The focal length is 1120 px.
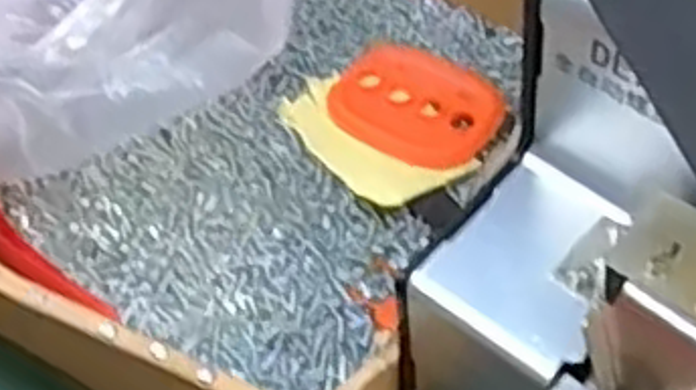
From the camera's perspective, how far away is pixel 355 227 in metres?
0.388

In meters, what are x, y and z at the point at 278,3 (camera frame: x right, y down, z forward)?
(-0.021, -0.059, 0.341)

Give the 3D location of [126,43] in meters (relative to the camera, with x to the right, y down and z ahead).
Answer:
(-0.060, -0.042, 0.309)

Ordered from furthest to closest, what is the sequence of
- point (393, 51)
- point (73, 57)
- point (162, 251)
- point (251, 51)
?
point (393, 51) > point (162, 251) > point (251, 51) > point (73, 57)

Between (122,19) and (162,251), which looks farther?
(162,251)

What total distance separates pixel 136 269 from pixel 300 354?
0.209 ft

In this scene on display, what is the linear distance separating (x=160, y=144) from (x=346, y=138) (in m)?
0.067

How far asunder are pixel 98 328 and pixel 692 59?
0.544 feet

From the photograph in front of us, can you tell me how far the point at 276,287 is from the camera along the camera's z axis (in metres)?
0.372

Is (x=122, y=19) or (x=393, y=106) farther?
(x=393, y=106)

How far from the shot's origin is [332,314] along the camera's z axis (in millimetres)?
365

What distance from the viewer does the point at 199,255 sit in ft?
1.252

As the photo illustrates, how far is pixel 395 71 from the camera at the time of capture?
0.422 metres

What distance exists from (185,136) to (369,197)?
0.077 m

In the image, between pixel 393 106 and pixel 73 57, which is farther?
pixel 393 106

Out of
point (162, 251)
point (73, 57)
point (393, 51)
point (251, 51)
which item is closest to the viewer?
point (73, 57)

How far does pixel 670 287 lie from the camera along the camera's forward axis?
0.258 meters

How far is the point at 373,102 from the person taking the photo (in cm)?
41.5

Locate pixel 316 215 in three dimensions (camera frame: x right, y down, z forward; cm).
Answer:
(-1.1, 0.7, 39.3)

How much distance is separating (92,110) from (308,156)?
0.361 feet

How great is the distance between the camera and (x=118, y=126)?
32.3 centimetres

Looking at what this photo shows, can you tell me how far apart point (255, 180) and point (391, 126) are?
0.053 meters

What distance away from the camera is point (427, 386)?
13.29 inches
